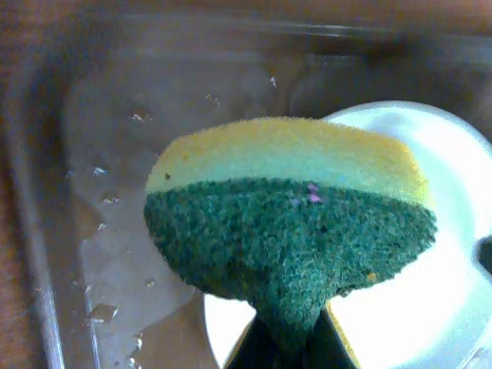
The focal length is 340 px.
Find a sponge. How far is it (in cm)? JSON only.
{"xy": [290, 216], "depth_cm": 6.7}
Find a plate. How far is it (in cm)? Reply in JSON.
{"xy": [413, 319], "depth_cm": 22.7}
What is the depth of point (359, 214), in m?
0.070
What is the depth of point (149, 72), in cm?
15.3
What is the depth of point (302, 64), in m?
0.173
